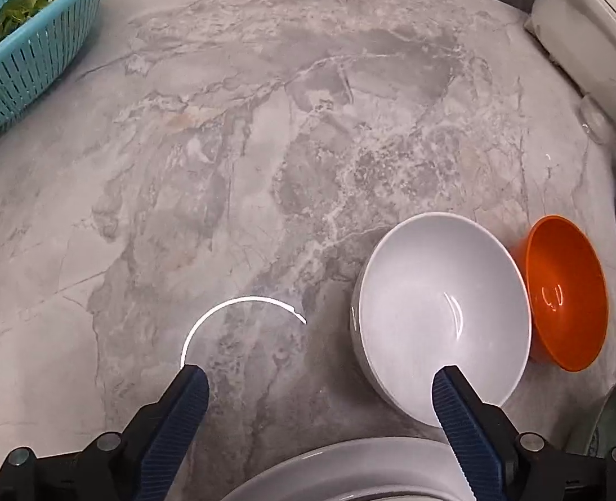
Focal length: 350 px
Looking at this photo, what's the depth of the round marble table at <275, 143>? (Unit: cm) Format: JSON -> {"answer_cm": 22.4}
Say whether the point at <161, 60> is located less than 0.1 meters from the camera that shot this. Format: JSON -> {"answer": false}
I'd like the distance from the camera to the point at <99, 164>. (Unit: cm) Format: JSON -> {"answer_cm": 19.3}
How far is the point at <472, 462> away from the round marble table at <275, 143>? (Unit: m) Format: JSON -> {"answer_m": 0.208}
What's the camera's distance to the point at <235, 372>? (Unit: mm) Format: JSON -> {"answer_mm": 175}
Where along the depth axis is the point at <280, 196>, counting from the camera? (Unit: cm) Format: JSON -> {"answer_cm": 21.3}
